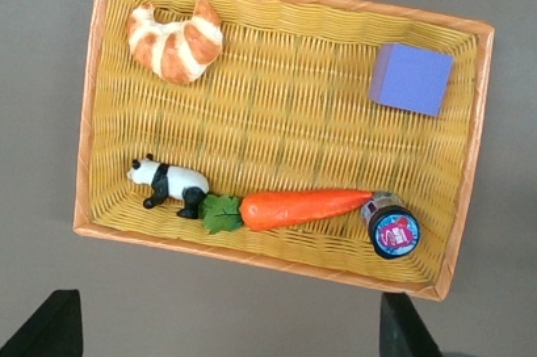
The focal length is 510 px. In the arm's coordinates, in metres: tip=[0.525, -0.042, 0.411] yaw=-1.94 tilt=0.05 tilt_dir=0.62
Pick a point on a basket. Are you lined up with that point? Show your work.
Basket: pixel (280, 117)
Going straight down, the gripper lands at: (269, 163)
Offset right in the image ≈ 0.013 m
Offset up in the image ≈ 0.051 m
Image right, in the arm's axes = (cos(yaw), sin(yaw)) = (cos(-1.94), sin(-1.94)) = (-0.361, -0.933)
Image up, in the arm's axes = (-sin(yaw), cos(yaw)) = (0.933, -0.361)
Move = offset right × image right + offset up × image up = 0.013 × (-0.361, -0.933) + 0.051 × (0.933, -0.361) = (0.043, -0.031) m
New position = tip + move = (0.525, -0.042) + (0.043, -0.031) = (0.568, -0.073) m
Distance to move = √(0.043² + (-0.031)²) = 0.053 m
Lined up (within 0.02 m)? 0.053 ≥ 0.02, so no
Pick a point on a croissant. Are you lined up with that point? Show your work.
Croissant: pixel (177, 51)
Going straight down, the gripper lands at: (269, 163)
Offset right in the image ≈ -0.089 m
Offset up in the image ≈ 0.122 m
Image right, in the arm's axes = (cos(yaw), sin(yaw)) = (cos(-1.94), sin(-1.94)) = (-0.361, -0.933)
Image up, in the arm's axes = (-sin(yaw), cos(yaw)) = (0.933, -0.361)
Move = offset right × image right + offset up × image up = -0.089 × (-0.361, -0.933) + 0.122 × (0.933, -0.361) = (0.146, 0.039) m
New position = tip + move = (0.525, -0.042) + (0.146, 0.039) = (0.671, -0.003) m
Distance to move = √(0.146² + 0.039²) = 0.151 m
Lined up (within 0.02 m)? 0.151 ≥ 0.02, so no
